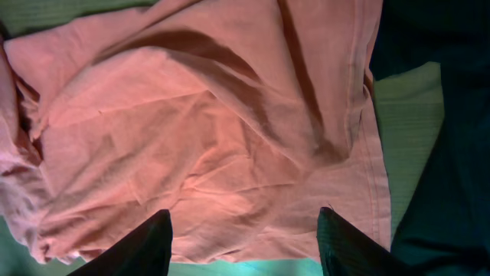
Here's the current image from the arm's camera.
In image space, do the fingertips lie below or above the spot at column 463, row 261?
Above
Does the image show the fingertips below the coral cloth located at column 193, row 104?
Yes
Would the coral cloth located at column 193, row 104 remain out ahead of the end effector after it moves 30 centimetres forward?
No
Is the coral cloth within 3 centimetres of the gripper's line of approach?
No
